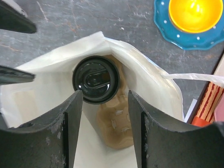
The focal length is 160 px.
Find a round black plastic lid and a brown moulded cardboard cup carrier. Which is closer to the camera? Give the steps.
Round black plastic lid: at (95, 80), depth ≈ 28.2 cm
Brown moulded cardboard cup carrier: at (116, 127), depth ≈ 39.3 cm
Comparison: 28.2 < 39.3
Answer: round black plastic lid
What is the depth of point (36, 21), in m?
0.45
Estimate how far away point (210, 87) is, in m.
0.39
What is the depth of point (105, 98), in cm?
28.0
